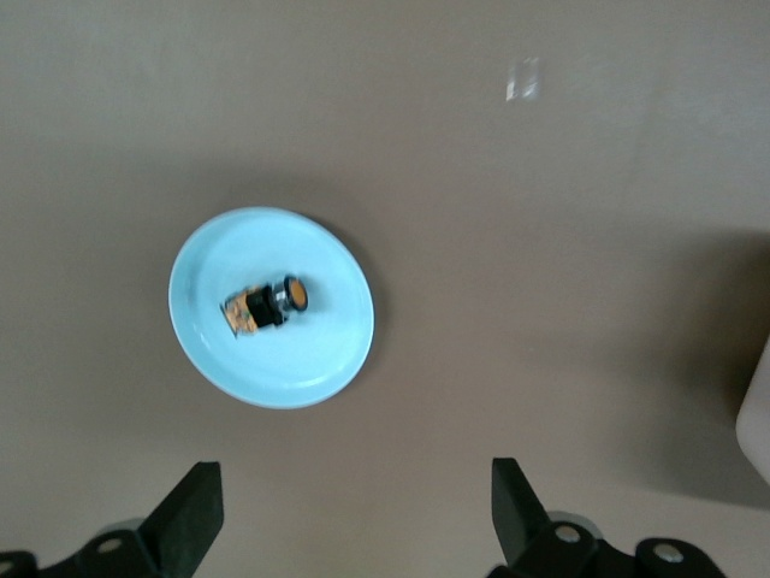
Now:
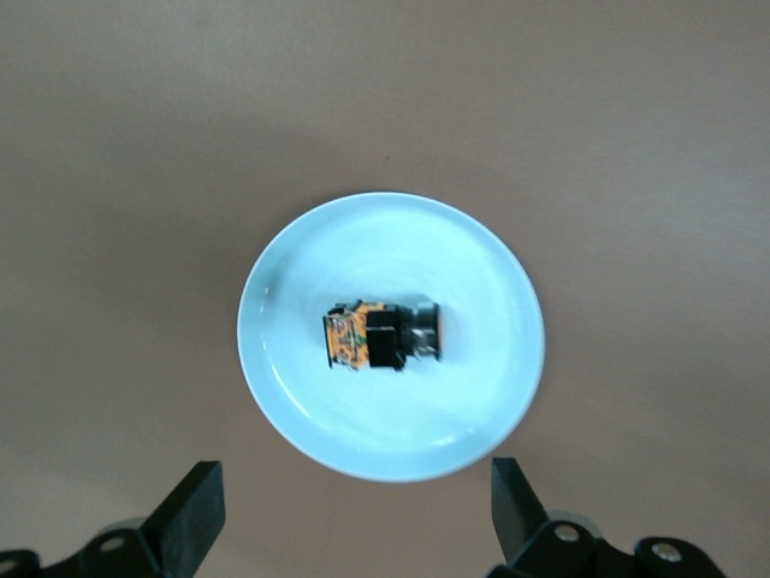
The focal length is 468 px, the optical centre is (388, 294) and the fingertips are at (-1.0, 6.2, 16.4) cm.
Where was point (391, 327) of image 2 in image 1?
[260, 299]
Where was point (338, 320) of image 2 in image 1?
[230, 306]
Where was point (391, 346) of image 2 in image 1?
[266, 312]
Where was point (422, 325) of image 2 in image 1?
[279, 292]
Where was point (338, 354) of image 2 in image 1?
[238, 327]
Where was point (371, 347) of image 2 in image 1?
[254, 316]
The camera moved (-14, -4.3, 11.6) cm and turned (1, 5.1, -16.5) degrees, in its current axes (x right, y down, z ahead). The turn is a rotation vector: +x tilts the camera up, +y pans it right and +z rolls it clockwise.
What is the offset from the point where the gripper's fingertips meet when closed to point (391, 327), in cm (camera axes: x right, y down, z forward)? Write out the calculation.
In image 1: (260, 299)
Lens distortion: small
With the camera's turn undone = (260, 299) rotated by (-1, -5.1, 16.5) degrees = (217, 264)
Parallax in x = 217 - 391 = -174 px
Pixels from centre = 217 - 388 = -171 px
Depth = (focal length · move right - pixels from centre · move ahead) / parallax = (468 · (-14) - (-171) · 11.6) / (-174) = (-6552 - (-1983.6)) / (-174) = -4568.4 / (-174) = 26.3 cm
Right of the camera = (x - centre x) · depth / focal length = (391 - 388) · 26.3 / 468 = 0.2 cm
Down from the camera = (y - centre y) · depth / focal length = (327 - 294) · 26.3 / 468 = 1.9 cm
From the fingertips = (right, down, depth) - fingertips = (0.2, 1.9, 26.3) - (-1.0, 6.2, 16.4) = (1.2, -4.3, 9.9) cm
If I closed now, would that point be between the fingertips? no
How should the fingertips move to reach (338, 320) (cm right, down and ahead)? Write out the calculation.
In image 1: (230, 306)
Lens distortion: small
With the camera's turn undone = (230, 306) rotated by (-1, -5.1, 16.5) degrees = (185, 262)
Parallax in x = 185 - 338 = -153 px
Pixels from centre = 185 - 388 = -203 px
Depth = (focal length · move right - pixels from centre · move ahead) / parallax = (468 · (-14) - (-203) · 11.6) / (-153) = (-6552 - (-2354.8)) / (-153) = -4197.2 / (-153) = 27.4 cm
Right of the camera = (x - centre x) · depth / focal length = (338 - 388) · 27.4 / 468 = -2.9 cm
Down from the camera = (y - centre y) · depth / focal length = (320 - 294) · 27.4 / 468 = 1.5 cm
From the fingertips = (right, down, depth) - fingertips = (-2.9, 1.5, 27.4) - (-1.0, 6.2, 16.4) = (-1.9, -4.7, 11.0) cm
If I closed now, would that point be between the fingertips? no
